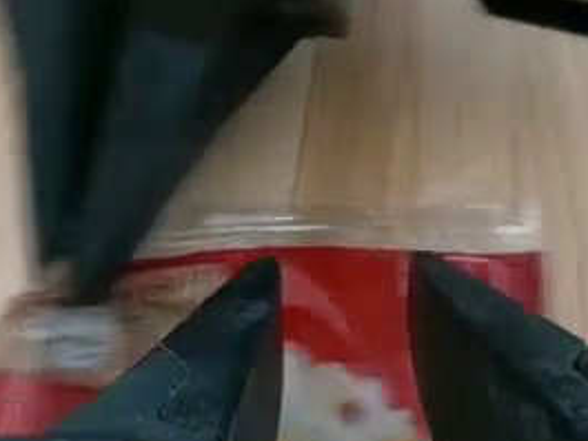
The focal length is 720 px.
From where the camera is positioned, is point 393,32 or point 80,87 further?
point 393,32

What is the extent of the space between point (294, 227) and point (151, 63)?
47 millimetres

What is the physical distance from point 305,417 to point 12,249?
0.232 ft

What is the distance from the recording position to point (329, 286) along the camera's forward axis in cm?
15.1

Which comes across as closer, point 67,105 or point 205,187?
point 67,105

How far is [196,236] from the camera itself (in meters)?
0.154

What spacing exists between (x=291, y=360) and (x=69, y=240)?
0.050 metres

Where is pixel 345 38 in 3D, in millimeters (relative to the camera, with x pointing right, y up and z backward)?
(12, 44, -171)

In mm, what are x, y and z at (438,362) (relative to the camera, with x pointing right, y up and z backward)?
(18, -18, -92)

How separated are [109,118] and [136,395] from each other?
8.1cm

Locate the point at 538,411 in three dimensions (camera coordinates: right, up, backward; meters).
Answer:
(0.022, -0.017, -0.066)

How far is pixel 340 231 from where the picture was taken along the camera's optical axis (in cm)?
15.5

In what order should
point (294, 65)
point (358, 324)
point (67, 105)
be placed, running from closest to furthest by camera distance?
1. point (67, 105)
2. point (358, 324)
3. point (294, 65)

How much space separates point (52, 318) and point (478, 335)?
0.098 meters

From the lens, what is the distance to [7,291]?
0.150 m

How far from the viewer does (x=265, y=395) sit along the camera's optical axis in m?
0.084

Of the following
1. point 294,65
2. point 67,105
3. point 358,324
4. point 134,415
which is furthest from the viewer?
point 294,65

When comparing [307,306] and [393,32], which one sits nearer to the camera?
[307,306]

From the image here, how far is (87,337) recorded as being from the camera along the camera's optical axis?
0.146m

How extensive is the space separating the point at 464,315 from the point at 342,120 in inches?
3.43

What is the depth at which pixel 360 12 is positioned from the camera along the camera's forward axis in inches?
6.84

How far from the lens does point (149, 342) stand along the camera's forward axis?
14.6cm

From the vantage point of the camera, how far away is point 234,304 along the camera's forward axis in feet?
0.286
